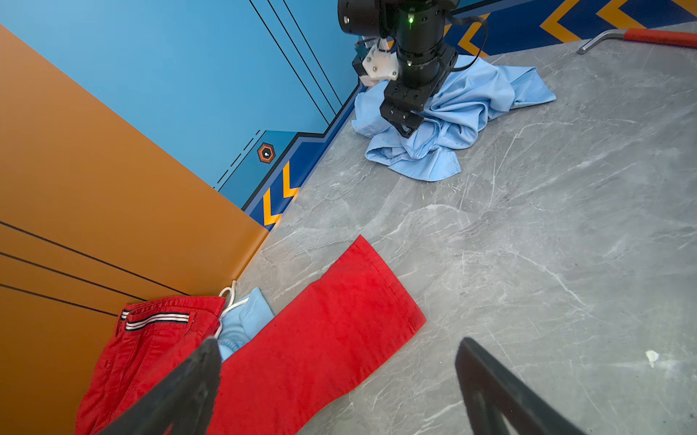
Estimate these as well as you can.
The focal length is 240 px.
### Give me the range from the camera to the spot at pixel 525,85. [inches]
16.5

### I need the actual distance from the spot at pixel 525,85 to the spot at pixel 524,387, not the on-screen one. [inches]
20.0

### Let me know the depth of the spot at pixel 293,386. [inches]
13.1

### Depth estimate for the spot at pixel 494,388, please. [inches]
2.8

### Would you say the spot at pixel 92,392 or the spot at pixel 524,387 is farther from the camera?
spot at pixel 92,392

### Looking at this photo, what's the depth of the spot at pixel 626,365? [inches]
8.7

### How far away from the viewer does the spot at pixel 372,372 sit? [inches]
12.6

